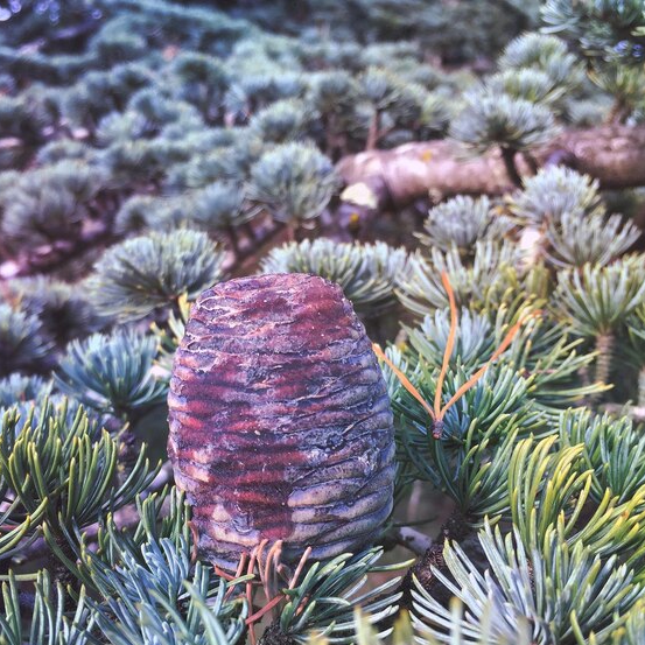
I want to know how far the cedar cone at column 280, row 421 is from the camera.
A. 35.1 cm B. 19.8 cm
B. 19.8 cm

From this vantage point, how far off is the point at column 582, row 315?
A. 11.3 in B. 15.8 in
A. 11.3 in

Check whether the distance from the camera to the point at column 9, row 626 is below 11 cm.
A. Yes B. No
B. No

